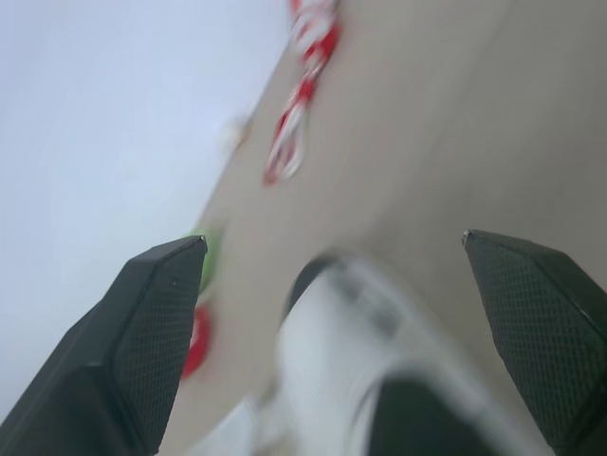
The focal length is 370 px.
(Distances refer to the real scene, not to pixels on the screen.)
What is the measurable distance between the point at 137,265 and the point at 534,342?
0.258 feet

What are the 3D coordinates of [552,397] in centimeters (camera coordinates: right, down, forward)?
(4.6, 3.1, 6.9)

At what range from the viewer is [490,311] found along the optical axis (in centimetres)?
9.4

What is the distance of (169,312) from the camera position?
7.5cm

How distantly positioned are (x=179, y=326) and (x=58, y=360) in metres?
0.03

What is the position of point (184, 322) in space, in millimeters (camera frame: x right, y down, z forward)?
(-27, 21, 83)

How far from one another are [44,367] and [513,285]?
0.09m

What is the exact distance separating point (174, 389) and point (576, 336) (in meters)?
0.07

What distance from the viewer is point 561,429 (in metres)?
0.07

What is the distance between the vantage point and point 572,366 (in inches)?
2.49

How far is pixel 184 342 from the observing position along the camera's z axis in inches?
3.25

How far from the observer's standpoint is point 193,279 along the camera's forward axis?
0.09 metres

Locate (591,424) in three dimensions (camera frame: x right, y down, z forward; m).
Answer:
(0.048, 0.033, 0.063)

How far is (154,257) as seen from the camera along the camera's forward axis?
2.96 inches

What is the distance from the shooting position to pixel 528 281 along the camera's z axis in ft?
0.24

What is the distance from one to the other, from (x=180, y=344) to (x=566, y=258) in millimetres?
81

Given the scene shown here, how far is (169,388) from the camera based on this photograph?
0.07m
